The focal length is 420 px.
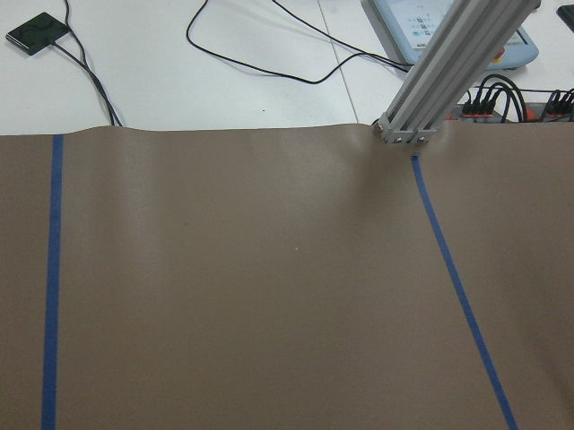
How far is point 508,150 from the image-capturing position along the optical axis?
502 millimetres

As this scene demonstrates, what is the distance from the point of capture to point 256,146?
447mm

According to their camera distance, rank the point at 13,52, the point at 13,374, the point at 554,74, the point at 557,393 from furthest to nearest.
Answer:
the point at 554,74
the point at 13,52
the point at 557,393
the point at 13,374

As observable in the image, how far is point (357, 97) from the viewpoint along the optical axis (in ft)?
2.108

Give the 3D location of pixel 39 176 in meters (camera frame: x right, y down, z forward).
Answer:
(-0.236, -0.039, 0.395)

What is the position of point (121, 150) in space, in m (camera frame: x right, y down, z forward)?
(-0.167, -0.067, 0.420)

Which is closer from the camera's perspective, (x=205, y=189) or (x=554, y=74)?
(x=205, y=189)

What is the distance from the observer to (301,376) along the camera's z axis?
35.6cm

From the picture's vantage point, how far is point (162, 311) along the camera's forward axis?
1.182 ft

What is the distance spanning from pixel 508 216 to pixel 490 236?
3.8 cm

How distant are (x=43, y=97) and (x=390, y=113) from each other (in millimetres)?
452

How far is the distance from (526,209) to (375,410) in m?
0.286

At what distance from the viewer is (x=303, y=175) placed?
17.38 inches

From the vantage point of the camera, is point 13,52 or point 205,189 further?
point 13,52

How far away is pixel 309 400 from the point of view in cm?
34.8

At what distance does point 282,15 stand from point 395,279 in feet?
1.670

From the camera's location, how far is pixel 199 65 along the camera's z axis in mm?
620

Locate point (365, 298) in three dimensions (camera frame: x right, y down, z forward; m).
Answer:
(0.074, 0.078, 0.394)

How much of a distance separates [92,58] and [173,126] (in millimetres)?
169

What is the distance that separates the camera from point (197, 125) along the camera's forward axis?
567 millimetres

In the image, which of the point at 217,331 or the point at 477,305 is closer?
the point at 217,331

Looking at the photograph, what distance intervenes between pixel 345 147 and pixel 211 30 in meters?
0.345

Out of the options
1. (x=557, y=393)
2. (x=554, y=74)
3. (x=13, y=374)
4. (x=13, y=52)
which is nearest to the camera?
(x=13, y=374)
